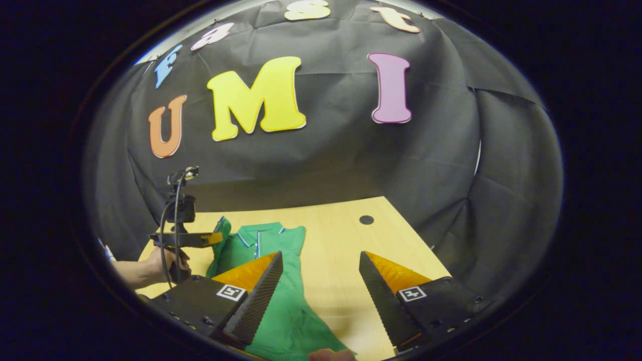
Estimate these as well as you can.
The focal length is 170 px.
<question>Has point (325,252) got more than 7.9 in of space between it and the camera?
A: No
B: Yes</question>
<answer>B</answer>
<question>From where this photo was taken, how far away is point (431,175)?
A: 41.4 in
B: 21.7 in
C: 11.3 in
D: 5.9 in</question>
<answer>B</answer>
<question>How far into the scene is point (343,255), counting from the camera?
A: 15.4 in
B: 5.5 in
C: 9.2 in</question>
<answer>A</answer>
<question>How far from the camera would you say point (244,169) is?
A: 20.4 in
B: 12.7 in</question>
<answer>A</answer>
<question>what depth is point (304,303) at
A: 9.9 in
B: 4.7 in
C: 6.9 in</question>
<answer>A</answer>
